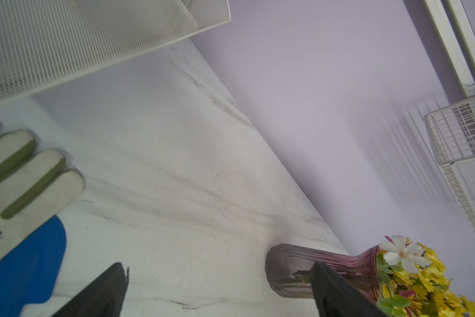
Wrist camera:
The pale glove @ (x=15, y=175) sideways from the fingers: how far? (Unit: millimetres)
255 millimeters to the left

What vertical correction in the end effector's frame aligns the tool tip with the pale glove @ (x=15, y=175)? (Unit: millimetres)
26 millimeters down

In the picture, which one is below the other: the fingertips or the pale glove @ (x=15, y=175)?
the fingertips

